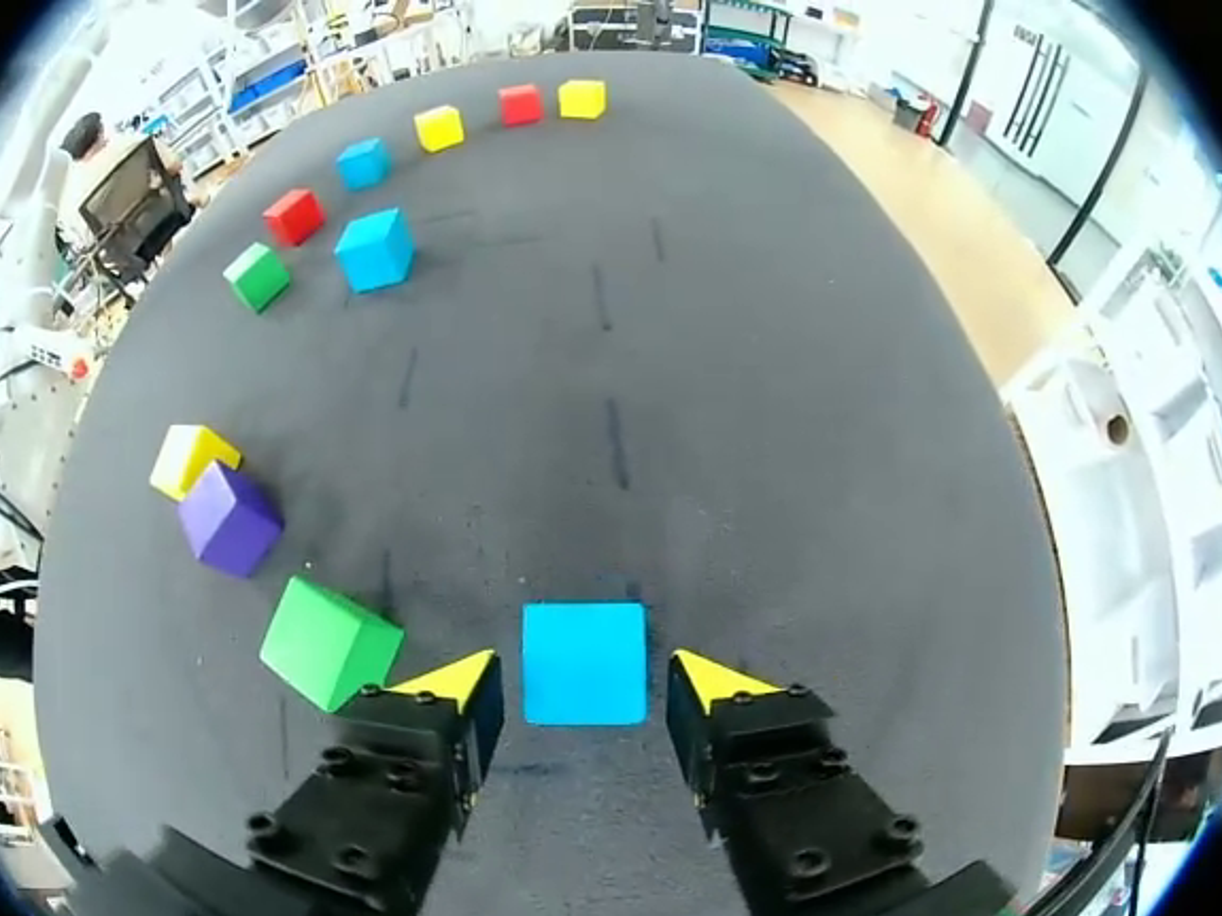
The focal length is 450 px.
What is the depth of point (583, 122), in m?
0.27
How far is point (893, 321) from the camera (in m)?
0.18
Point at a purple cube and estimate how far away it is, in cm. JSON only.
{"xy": [232, 519], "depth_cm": 11.9}
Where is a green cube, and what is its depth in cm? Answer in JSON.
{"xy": [332, 642], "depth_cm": 10.2}
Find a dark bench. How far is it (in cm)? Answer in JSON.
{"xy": [800, 404], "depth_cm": 16.4}
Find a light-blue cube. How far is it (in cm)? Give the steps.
Location: (585, 642)
Endpoints: (521, 664), (647, 664)
Span in pixels = 647 − 521 = 126 px
Real span ≈ 3.0 cm
Depth = focal length × real span / span in pixels = 450 × 3.0 / 126 = 10.7 cm
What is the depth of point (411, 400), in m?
0.17
